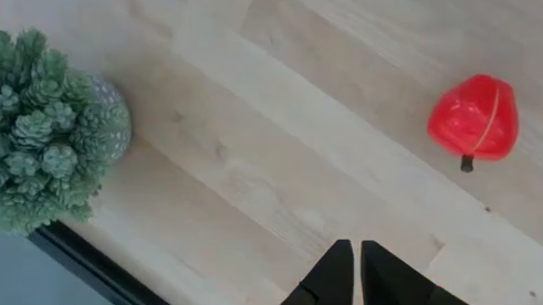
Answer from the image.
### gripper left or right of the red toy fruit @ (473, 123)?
left

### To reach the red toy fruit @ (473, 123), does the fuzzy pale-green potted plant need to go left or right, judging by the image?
right

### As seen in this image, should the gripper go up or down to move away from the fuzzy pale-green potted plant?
down

